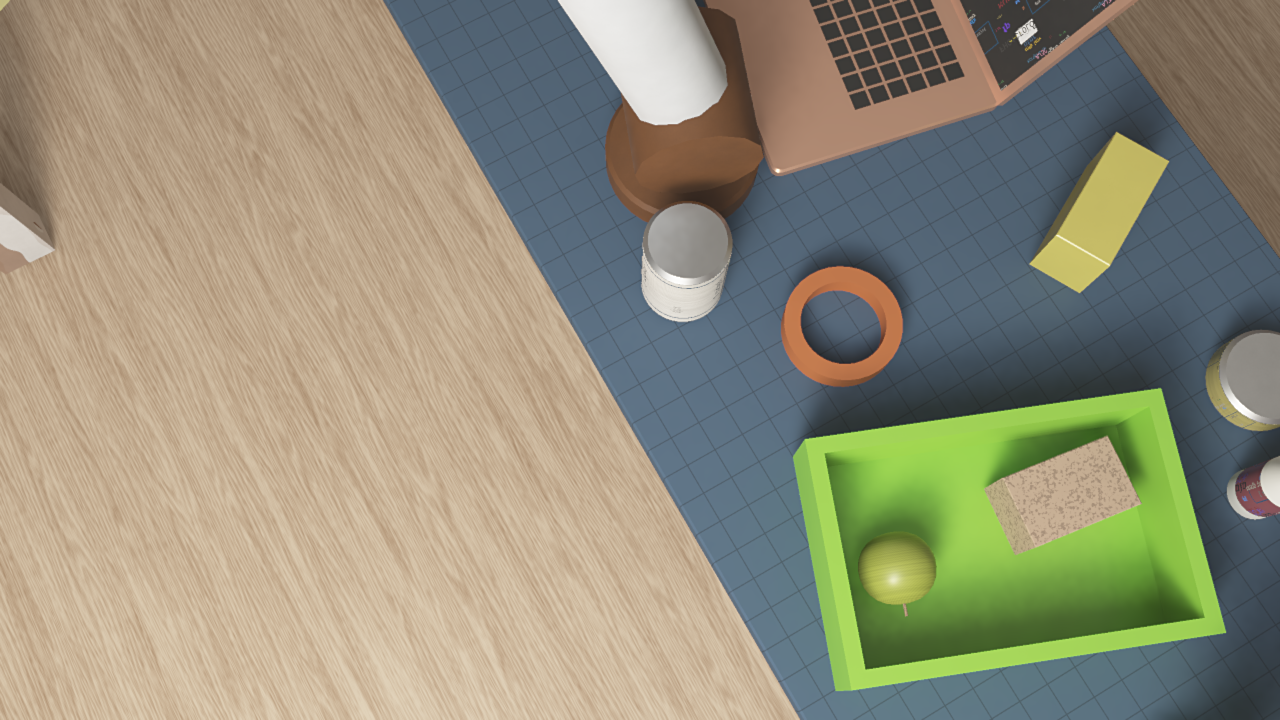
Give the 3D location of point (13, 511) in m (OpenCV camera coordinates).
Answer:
(-0.891, 0.215, 1.760)

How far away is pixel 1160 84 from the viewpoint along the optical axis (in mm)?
1959

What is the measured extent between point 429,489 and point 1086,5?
110.2 cm

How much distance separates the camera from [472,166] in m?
1.909

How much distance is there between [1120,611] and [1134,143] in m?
0.405

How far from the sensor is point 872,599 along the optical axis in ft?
3.434

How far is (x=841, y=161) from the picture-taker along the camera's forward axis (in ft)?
3.794

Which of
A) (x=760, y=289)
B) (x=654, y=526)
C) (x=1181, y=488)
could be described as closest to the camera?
(x=1181, y=488)

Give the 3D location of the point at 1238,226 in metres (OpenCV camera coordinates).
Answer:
(0.553, -0.123, 1.144)

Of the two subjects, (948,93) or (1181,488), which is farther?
(948,93)

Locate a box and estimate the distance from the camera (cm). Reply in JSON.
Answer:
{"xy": [1061, 495], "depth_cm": 101.4}

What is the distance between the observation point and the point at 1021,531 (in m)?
1.022

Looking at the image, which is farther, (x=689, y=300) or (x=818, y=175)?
(x=818, y=175)

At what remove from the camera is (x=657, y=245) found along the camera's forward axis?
101.5cm

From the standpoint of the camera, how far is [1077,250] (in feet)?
3.484

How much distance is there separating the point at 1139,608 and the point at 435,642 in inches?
39.04

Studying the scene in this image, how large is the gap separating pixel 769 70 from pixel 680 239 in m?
0.247

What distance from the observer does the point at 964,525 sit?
3.492 feet
